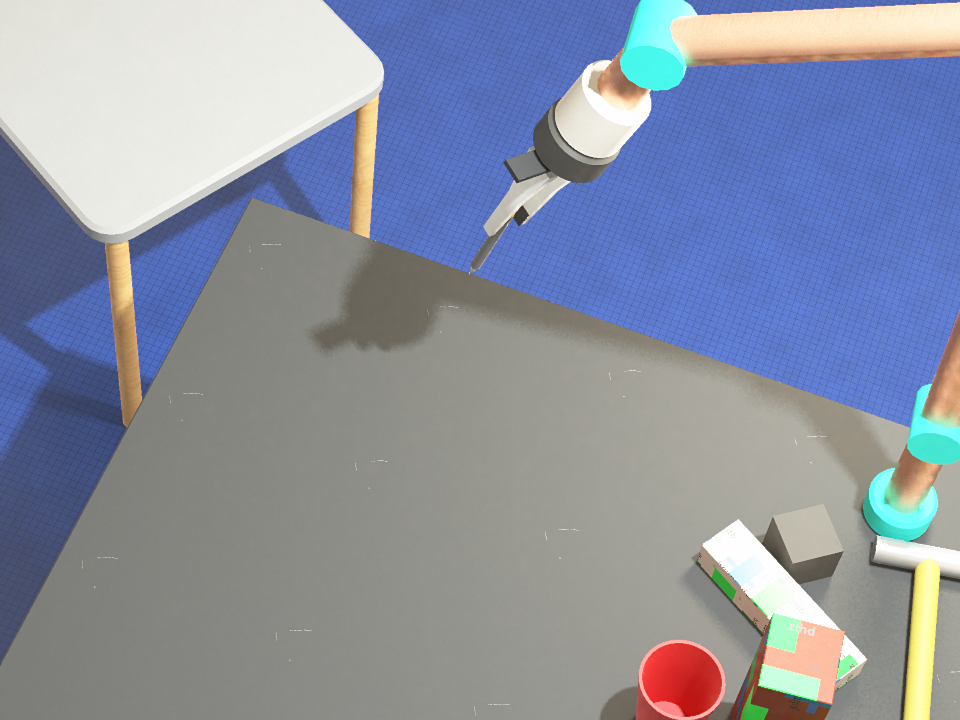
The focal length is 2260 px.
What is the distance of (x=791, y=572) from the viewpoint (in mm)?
2211

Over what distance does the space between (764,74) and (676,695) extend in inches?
60.87

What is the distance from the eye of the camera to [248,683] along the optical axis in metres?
2.14

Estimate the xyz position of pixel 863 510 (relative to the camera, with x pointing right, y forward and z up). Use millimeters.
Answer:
(389, 2289, -153)

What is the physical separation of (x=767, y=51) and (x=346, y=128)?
5.325ft

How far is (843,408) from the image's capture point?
7.738ft

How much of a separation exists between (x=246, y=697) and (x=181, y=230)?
1223 mm

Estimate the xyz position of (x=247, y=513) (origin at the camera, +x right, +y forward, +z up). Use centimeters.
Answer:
(-23.0, 223.6, -15.2)

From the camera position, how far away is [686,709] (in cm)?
215.0

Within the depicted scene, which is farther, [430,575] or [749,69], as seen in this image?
[749,69]

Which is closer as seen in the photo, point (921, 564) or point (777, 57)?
point (777, 57)

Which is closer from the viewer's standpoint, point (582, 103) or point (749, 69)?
point (582, 103)

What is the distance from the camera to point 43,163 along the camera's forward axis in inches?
106.35

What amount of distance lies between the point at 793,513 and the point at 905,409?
3.229ft

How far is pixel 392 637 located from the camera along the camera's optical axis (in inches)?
85.67

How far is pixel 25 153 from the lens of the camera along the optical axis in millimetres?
2713

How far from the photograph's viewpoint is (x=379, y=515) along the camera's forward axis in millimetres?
2247
